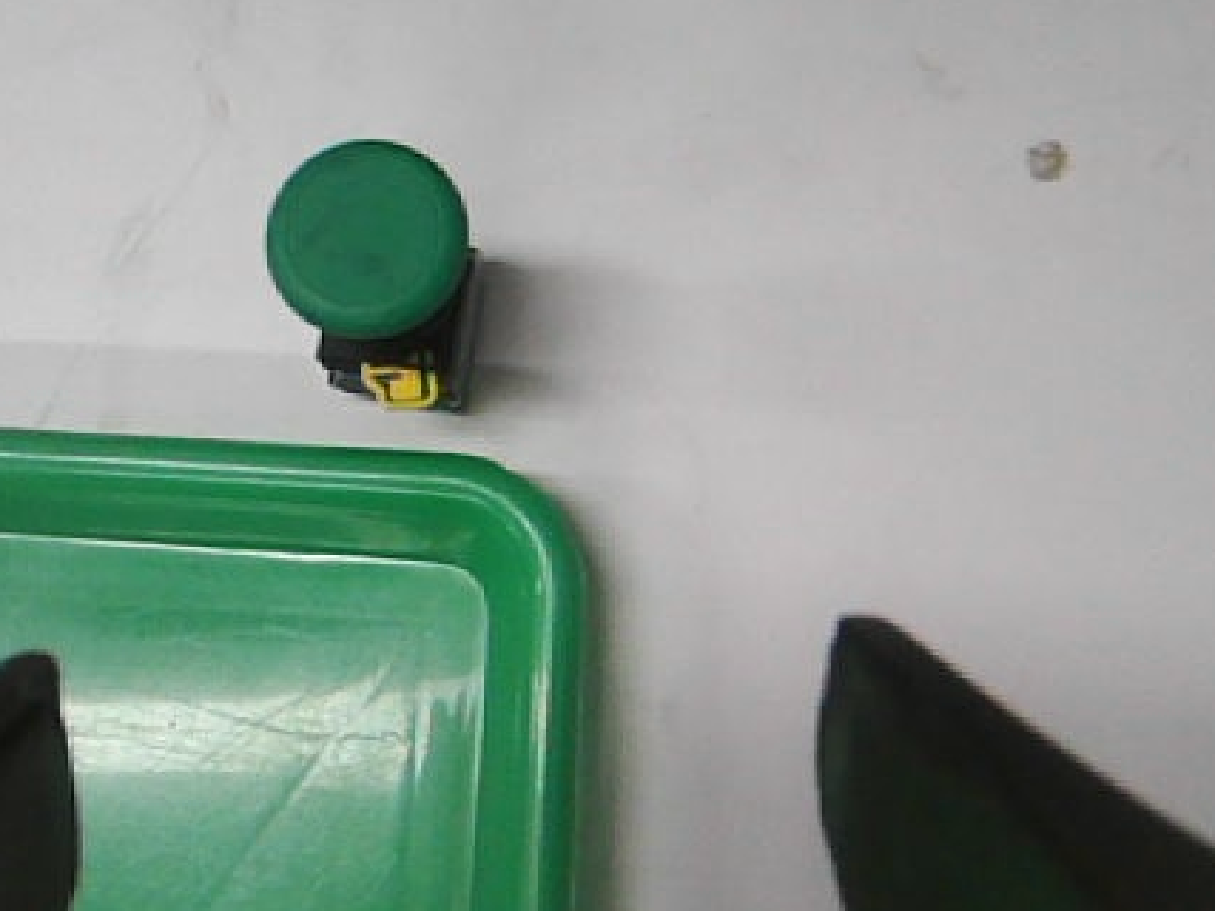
I need the width of the green button.
A: 0.04 m B: 0.02 m
A
